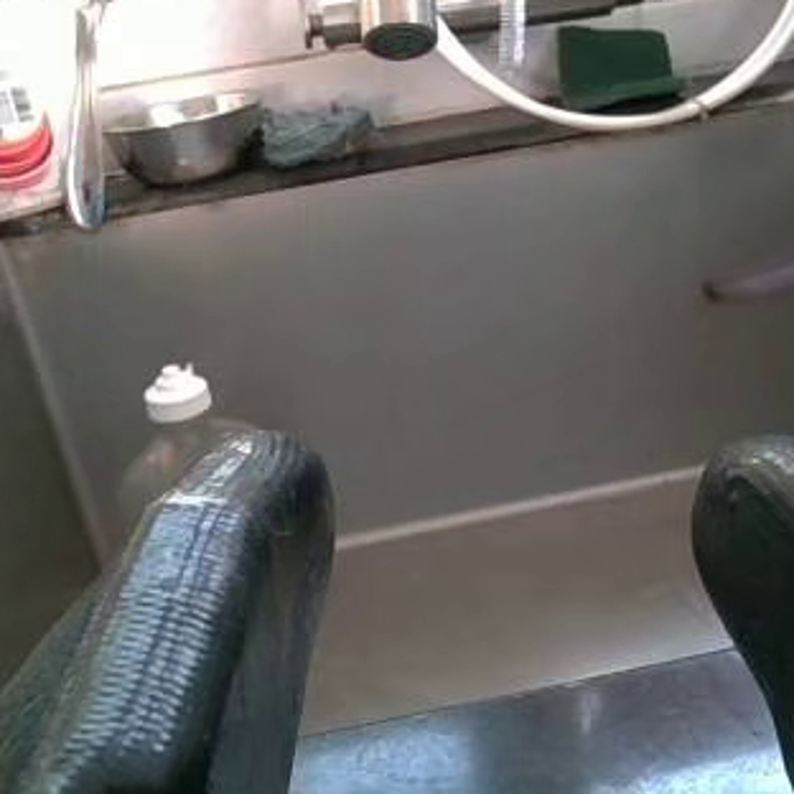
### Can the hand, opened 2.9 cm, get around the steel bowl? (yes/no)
No.

